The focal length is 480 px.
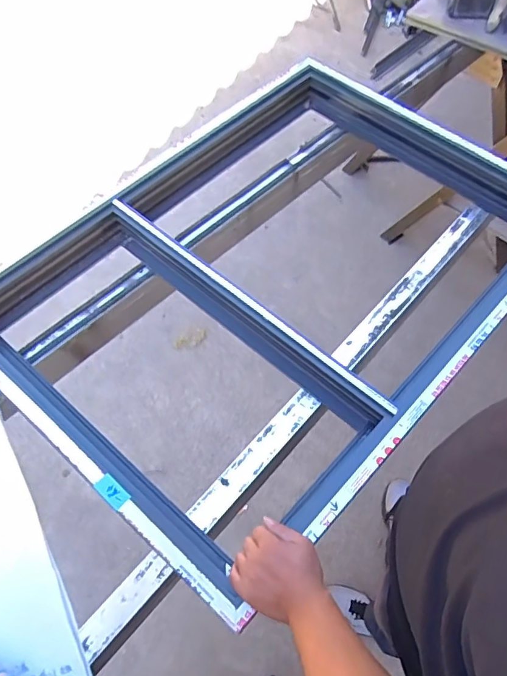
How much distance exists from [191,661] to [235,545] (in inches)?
12.93

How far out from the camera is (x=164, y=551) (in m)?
0.610

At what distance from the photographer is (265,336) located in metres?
0.829

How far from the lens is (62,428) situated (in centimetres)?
72.5

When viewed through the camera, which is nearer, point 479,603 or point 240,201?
point 479,603

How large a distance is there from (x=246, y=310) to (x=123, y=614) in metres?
0.501

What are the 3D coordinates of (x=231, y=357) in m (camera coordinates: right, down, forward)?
(-0.076, 0.075, 1.694)

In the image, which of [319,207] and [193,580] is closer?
[193,580]

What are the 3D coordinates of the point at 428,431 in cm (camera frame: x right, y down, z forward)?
(58.2, 31.1, 152.3)

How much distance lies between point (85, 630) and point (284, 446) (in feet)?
1.241

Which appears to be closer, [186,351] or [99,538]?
[99,538]

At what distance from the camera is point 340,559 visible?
4.368ft

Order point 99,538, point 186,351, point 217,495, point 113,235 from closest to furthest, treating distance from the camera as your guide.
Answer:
point 217,495 → point 113,235 → point 99,538 → point 186,351

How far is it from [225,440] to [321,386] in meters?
0.823

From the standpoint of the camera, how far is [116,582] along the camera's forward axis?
1.323 m

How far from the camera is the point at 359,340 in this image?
0.851 meters

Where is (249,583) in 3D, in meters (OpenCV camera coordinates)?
(-0.005, 0.299, 0.550)

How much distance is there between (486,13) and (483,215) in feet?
2.106

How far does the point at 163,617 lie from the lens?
1215mm

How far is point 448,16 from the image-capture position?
132.5 centimetres

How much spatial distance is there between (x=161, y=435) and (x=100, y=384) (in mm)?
318

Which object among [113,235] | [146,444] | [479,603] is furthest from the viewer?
[146,444]

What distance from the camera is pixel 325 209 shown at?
6.689 ft
